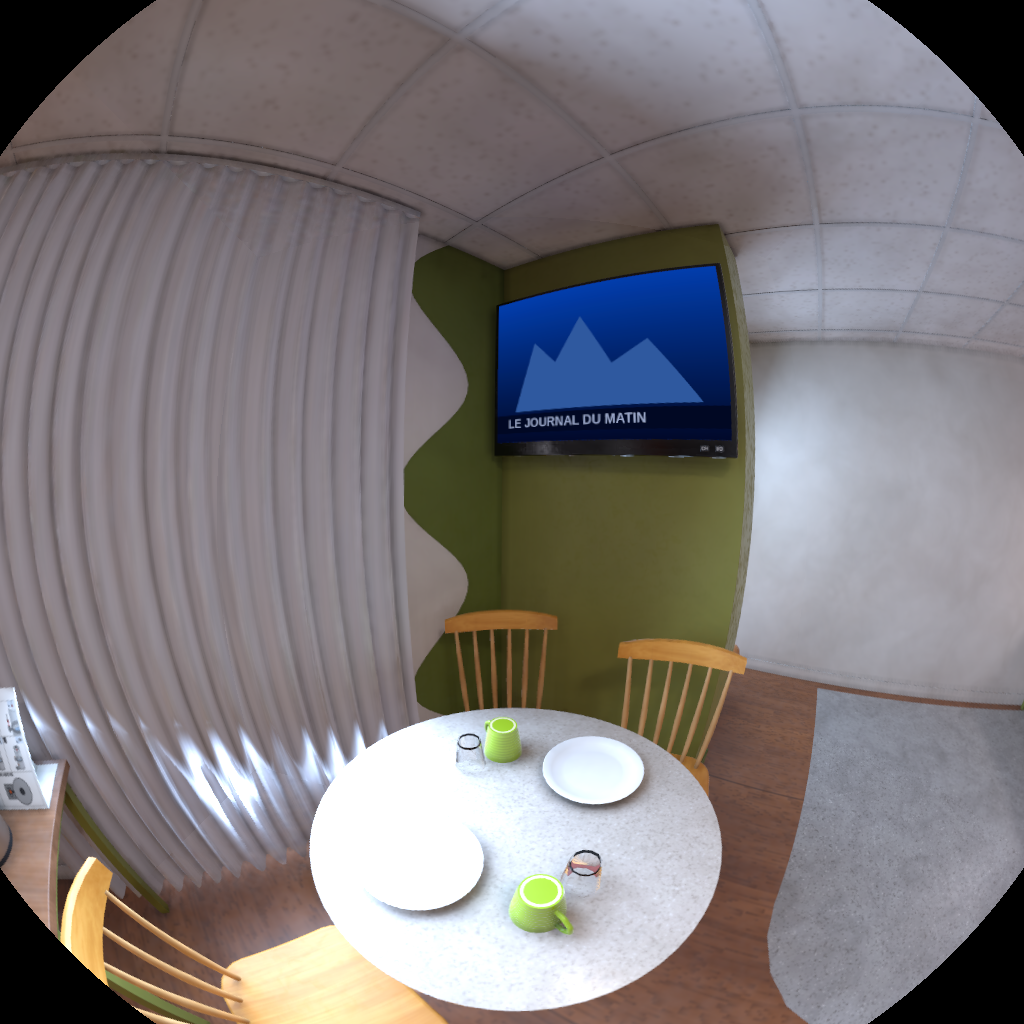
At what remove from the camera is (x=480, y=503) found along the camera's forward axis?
1.590 metres

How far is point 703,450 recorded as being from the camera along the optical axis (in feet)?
3.544

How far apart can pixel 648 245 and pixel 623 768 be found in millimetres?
1735

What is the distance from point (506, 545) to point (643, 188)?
1.555 m

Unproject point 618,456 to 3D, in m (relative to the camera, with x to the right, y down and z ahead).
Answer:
(0.396, -0.206, 1.350)

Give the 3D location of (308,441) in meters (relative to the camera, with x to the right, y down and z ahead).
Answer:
(-0.584, -0.202, 0.958)

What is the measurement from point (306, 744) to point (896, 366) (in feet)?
11.973

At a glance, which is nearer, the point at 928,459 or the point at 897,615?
the point at 928,459

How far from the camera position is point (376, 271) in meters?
1.022

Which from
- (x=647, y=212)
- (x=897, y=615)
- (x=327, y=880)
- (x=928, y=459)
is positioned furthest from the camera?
(x=897, y=615)

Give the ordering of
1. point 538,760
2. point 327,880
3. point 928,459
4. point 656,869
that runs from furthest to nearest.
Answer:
point 928,459 > point 538,760 > point 656,869 > point 327,880

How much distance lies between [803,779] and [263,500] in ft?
8.234

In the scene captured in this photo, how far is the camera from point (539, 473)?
5.102ft

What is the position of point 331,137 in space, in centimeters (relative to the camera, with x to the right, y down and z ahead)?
(-51.6, -107.2, 59.7)

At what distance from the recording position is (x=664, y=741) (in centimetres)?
129.7

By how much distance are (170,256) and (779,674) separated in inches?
150.80

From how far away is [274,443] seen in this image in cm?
89.0

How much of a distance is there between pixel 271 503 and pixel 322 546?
0.635 feet

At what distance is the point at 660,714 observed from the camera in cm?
109.8

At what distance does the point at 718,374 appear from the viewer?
1025mm

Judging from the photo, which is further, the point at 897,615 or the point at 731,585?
the point at 897,615

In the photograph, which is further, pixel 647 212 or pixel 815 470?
pixel 815 470

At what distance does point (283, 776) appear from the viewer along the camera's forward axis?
870mm
